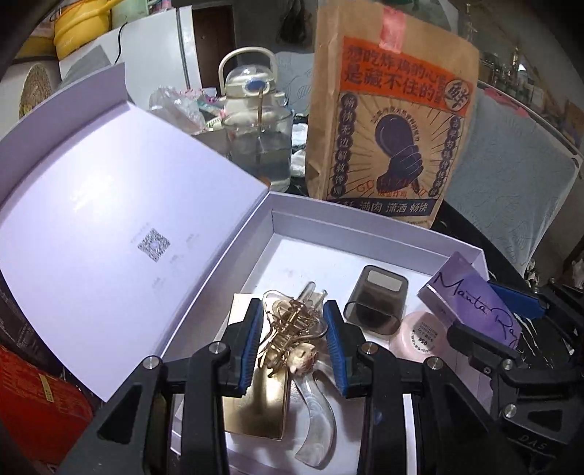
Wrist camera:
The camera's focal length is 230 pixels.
Going straight from the surface at (460,221) to the surface at (380,246) covers 0.180 m.
In this image, the depth of the surface at (153,221) is roughly 0.140 m.
From where the picture was taken, the surface at (318,103) is about 0.157 m away.
The distance between the lens and the surface at (173,110) is 0.232 m.
Seen from the camera, the surface at (427,218) lies at a depth of 0.234 m.
The camera sees the surface at (380,246) at a depth of 0.204 m.
Checking the surface at (235,414) against the surface at (460,221), the one with less depth is the surface at (235,414).
